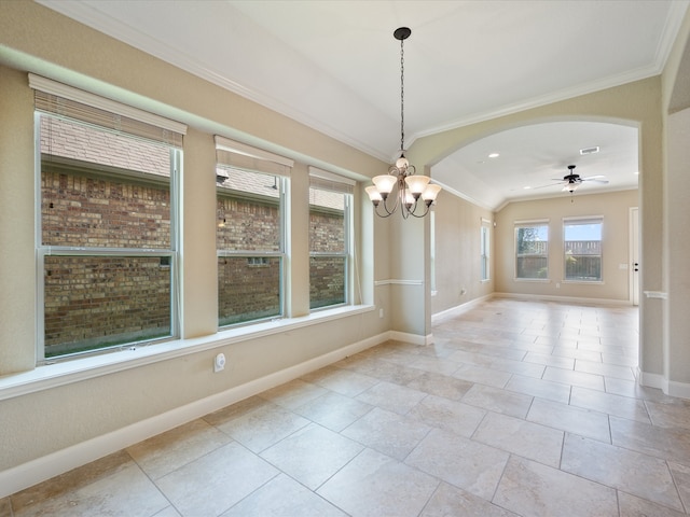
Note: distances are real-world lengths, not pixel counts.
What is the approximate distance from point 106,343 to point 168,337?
0.42 m

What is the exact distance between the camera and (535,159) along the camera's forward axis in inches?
224

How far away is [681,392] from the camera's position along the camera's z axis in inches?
110

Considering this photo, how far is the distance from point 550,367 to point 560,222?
673cm

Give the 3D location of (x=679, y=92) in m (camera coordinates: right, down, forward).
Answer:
(2.86, -1.42, 2.58)

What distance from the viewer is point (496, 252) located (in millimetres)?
9750

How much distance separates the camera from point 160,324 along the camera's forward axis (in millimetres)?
2535

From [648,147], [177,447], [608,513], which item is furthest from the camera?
[648,147]

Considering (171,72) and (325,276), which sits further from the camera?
(325,276)

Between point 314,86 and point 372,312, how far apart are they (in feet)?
9.81

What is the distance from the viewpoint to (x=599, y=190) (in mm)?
7980

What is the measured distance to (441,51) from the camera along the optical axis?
2.68m

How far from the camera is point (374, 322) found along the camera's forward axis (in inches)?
177

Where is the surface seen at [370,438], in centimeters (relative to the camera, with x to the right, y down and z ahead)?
(18, 131, 220)

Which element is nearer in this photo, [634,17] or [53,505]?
[53,505]

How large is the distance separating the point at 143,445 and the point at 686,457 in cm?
365

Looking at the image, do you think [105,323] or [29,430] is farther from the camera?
[105,323]

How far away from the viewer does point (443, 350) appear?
4258 mm

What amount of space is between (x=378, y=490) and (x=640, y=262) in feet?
11.1

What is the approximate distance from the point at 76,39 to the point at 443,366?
4.27 meters

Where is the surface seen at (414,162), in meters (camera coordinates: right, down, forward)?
(1.02, -1.42, 4.45)

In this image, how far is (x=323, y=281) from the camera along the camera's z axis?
4141 millimetres

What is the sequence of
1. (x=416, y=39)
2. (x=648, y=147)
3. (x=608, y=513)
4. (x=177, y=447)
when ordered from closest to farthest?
(x=608, y=513) → (x=177, y=447) → (x=416, y=39) → (x=648, y=147)
